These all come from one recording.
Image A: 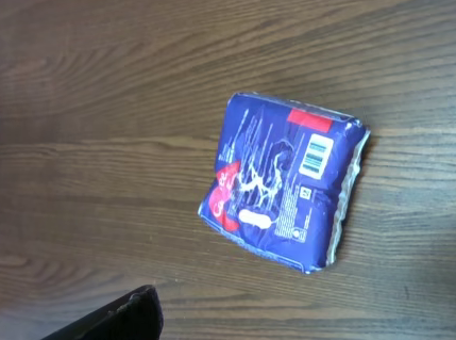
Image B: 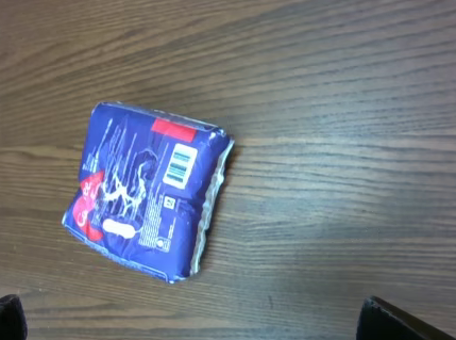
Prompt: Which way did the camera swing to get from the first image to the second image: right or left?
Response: right

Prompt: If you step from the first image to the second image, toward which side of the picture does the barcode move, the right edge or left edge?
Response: left edge

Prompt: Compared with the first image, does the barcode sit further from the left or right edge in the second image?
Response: right

